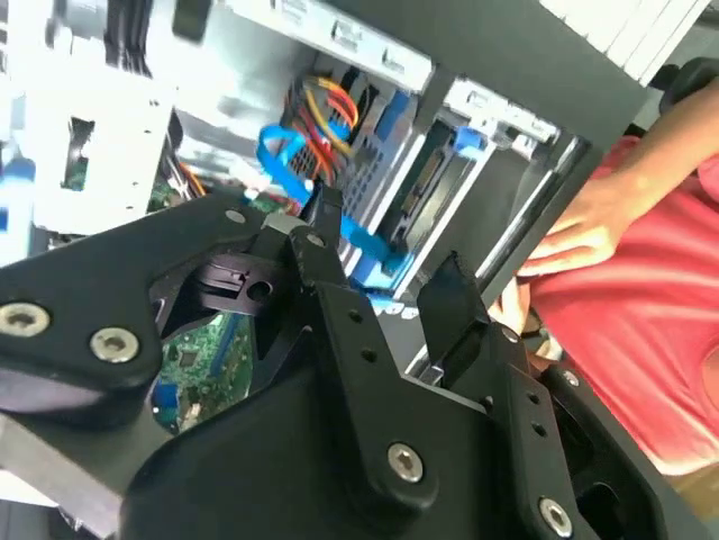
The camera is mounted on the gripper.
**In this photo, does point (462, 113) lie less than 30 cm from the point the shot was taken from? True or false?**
True

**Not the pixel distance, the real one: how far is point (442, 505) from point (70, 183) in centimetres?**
15.1

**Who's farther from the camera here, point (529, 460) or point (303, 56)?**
point (303, 56)

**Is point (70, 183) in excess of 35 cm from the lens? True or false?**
False

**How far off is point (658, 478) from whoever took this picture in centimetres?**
8.8

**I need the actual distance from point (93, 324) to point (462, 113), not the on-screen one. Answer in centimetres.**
18.8

